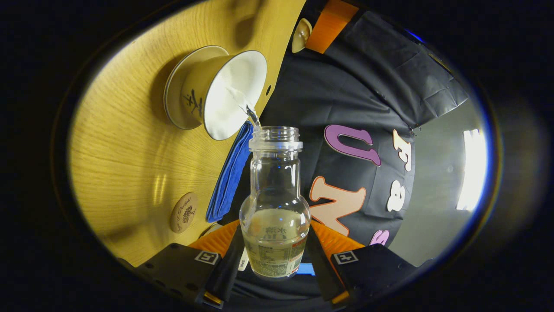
Need to know the nearer one: point (209, 205) or point (278, 112).
Looks like point (209, 205).
How much further from the lens than point (211, 155) is point (353, 207) in centimeters?
My estimate is 34.0 cm.
Of point (205, 83) and point (175, 149), which has the smaller depth?
That's point (205, 83).
Estimate how far from the lens point (331, 172) is. Use centimeters.
Roughly 63.3 cm from the viewpoint.
